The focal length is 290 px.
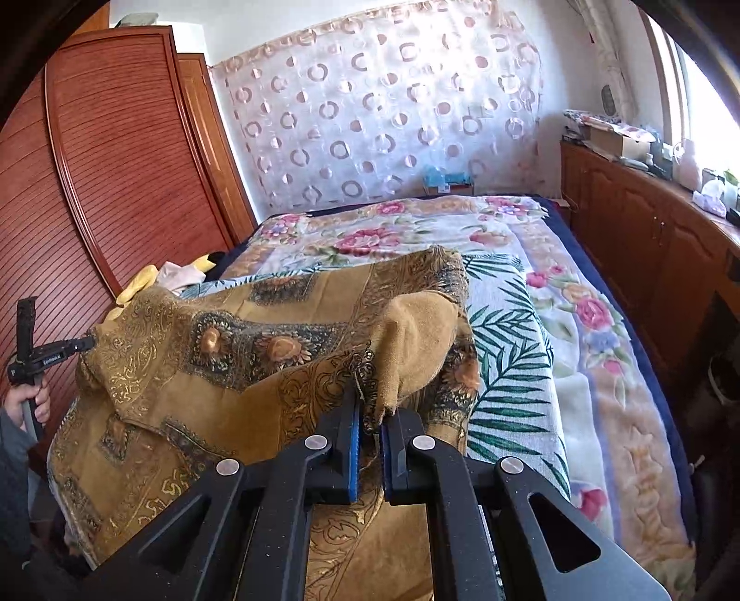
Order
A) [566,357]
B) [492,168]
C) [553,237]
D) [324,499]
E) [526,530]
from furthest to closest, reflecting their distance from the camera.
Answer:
[492,168] → [553,237] → [566,357] → [324,499] → [526,530]

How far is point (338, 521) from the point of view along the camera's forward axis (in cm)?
11.9

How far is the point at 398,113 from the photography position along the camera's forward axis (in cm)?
155.1

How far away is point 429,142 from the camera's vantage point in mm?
1645

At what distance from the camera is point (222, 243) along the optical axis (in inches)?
51.19

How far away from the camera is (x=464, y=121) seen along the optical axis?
1.49 meters

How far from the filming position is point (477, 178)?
1708 millimetres

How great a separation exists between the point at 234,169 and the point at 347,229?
1.45 m

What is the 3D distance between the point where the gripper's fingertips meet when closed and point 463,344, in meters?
0.05

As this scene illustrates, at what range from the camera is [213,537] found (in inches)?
1.57

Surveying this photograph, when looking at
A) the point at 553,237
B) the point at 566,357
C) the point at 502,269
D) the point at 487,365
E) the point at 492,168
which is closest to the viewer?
the point at 487,365

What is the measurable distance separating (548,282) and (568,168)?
1.43 meters

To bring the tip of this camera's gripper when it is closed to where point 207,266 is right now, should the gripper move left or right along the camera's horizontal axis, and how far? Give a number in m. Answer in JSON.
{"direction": "left", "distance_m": 0.557}

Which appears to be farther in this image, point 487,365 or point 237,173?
point 237,173

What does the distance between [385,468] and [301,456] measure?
2.3 cm

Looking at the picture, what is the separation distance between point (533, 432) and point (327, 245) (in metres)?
1.06

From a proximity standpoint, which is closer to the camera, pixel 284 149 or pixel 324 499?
pixel 324 499

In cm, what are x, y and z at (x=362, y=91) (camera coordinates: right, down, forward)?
(-4.6, -149.5, 147.8)

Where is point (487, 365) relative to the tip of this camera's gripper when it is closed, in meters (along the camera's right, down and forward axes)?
(0.086, 0.001, 0.067)

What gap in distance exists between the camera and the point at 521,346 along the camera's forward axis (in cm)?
20.0

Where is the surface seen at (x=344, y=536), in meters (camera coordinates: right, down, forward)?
(-0.013, 0.114, 0.115)

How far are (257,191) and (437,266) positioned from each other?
2.36m

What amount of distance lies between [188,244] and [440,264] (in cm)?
125.8

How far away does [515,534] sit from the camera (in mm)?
43

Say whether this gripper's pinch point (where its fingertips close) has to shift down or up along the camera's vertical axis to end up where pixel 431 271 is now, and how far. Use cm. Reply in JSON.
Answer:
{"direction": "up", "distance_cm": 7.0}

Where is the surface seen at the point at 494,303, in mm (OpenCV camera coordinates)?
(115, -11, 245)
